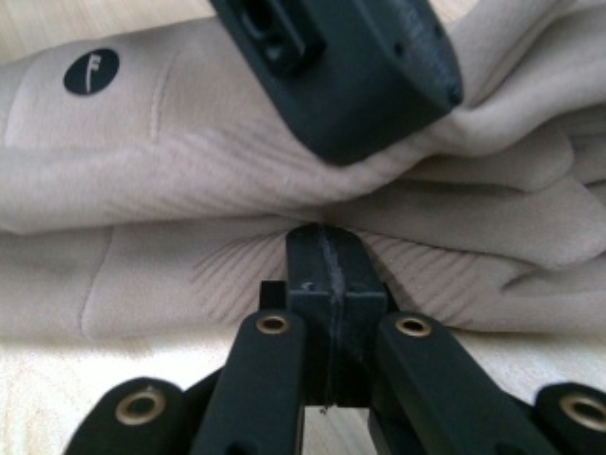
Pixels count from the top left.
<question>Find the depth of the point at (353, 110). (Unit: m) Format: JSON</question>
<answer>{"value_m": 0.063}</answer>
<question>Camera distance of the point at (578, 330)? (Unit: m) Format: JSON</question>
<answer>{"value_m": 0.098}</answer>
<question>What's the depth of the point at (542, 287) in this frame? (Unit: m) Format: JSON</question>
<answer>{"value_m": 0.100}</answer>
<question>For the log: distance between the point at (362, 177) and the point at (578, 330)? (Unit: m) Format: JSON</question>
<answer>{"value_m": 0.063}</answer>
